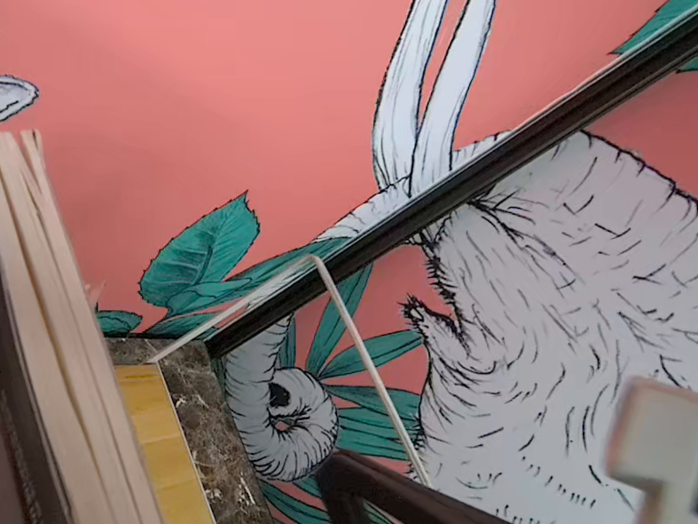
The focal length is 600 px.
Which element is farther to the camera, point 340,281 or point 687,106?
point 340,281

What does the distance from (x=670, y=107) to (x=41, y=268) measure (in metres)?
0.84

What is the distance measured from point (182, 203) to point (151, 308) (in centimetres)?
21.9

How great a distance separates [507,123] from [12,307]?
0.79 metres

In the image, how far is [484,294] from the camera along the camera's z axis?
873mm

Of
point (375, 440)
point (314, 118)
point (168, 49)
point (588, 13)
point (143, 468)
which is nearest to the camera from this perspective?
point (143, 468)

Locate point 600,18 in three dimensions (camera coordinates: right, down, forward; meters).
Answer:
(0.235, -0.227, 0.733)

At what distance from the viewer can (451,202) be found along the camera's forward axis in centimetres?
88.7

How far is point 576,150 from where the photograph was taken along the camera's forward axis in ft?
2.82

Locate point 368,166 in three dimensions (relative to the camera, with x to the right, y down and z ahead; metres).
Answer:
(0.012, -0.103, 0.750)

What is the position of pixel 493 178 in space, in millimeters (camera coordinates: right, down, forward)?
(168, -98, 874)

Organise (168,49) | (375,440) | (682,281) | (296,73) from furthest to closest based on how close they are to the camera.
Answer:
(375,440), (682,281), (296,73), (168,49)

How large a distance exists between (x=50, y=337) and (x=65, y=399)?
0.01 metres

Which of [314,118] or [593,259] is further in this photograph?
[593,259]

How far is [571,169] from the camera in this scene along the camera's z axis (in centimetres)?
86.0

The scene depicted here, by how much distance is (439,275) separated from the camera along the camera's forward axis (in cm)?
89.8

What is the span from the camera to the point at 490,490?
2.742 feet

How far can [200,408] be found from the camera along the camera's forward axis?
0.84 metres

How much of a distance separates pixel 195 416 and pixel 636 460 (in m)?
0.69

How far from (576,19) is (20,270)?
2.288 feet

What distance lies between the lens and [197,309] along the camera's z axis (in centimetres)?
85.3

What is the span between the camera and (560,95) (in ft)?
2.77

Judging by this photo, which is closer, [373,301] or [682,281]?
[682,281]
